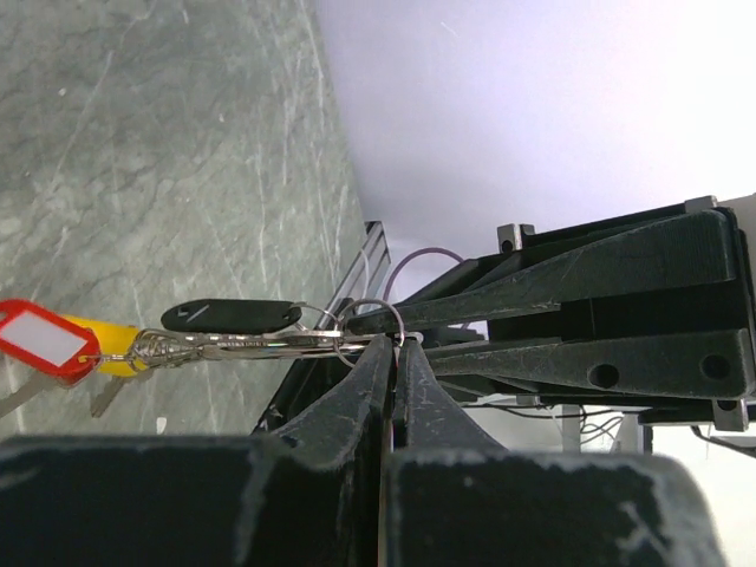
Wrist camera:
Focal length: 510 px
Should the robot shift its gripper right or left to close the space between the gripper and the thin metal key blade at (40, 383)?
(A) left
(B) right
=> A
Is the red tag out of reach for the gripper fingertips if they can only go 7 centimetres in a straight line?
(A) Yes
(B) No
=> A
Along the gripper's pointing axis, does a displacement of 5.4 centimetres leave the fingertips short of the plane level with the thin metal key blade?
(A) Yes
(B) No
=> B
